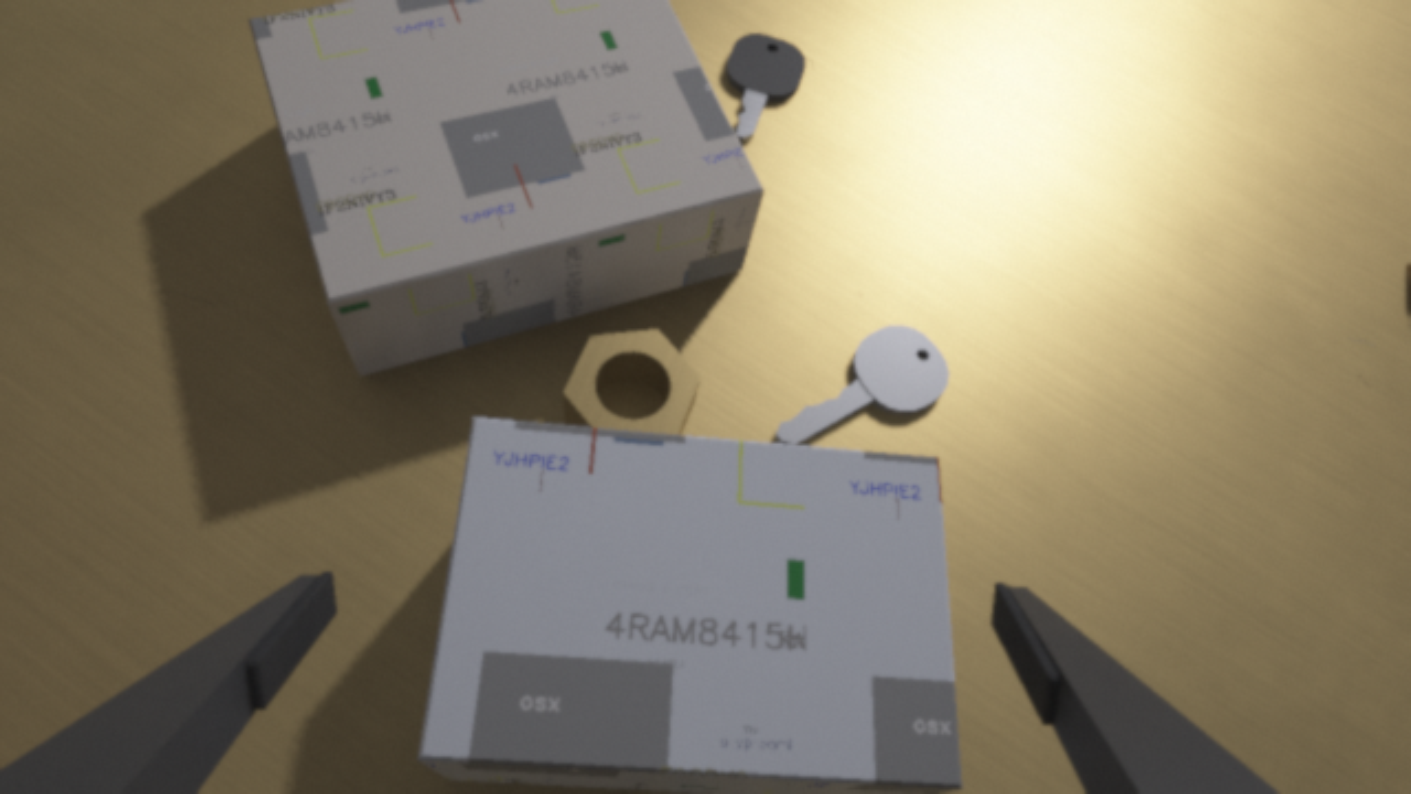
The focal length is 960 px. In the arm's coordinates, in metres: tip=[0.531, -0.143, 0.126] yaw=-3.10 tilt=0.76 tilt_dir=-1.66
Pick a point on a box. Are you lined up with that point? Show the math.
Box: pixel (693, 616)
Spot straight below the gripper: (645, 648)
Offset right in the image: about 0.009 m
Offset up in the image: about 0.007 m
Image right, in the arm's axes = (cos(yaw), sin(yaw)) = (cos(-3.10), sin(-3.10)) = (-0.999, -0.042)
Image up, in the arm's axes = (-sin(yaw), cos(yaw)) = (0.042, -0.999)
Move = offset right * image right + offset up * image up = 0.009 * (-0.999, -0.042) + 0.007 * (0.042, -0.999) = (-0.009, -0.007) m
Goal = tip + move = (0.531, -0.143) + (-0.009, -0.007) = (0.522, -0.150) m
Length of the move = sqrt((-0.009)^2 + (-0.007)^2) = 0.011 m
Lined up (within 0.02 m)? 0.011 < 0.02, so yes
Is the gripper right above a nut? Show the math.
Nut: pixel (631, 365)
Spot straight below the gripper: (645, 648)
Offset right in the image: about -0.005 m
Offset up in the image: about 0.086 m
Image right, in the arm's axes = (cos(yaw), sin(yaw)) = (cos(-3.10), sin(-3.10)) = (-0.999, -0.042)
Image up, in the arm's axes = (-sin(yaw), cos(yaw)) = (0.042, -0.999)
Move = offset right * image right + offset up * image up = -0.005 * (-0.999, -0.042) + 0.086 * (0.042, -0.999) = (0.009, -0.086) m
Goal = tip + move = (0.531, -0.143) + (0.009, -0.086) = (0.540, -0.229) m
Length of the move = sqrt(0.009^2 + (-0.086)^2) = 0.086 m
Lined up (within 0.02 m)? 0.086 >= 0.02, so no
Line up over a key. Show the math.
Key: pixel (878, 382)
Spot straight below the gripper: (645, 648)
Offset right in the image: about 0.067 m
Offset up in the image: about 0.089 m
Image right, in the arm's axes = (cos(yaw), sin(yaw)) = (cos(-3.10), sin(-3.10)) = (-0.999, -0.042)
Image up, in the arm's axes = (-sin(yaw), cos(yaw)) = (0.042, -0.999)
Move = offset right * image right + offset up * image up = 0.067 * (-0.999, -0.042) + 0.089 * (0.042, -0.999) = (-0.063, -0.092) m
Goal = tip + move = (0.531, -0.143) + (-0.063, -0.092) = (0.468, -0.235) m
Length of the move = sqrt((-0.063)^2 + (-0.092)^2) = 0.112 m
Lined up to begin with (within 0.02 m)? 0.112 >= 0.02, so no
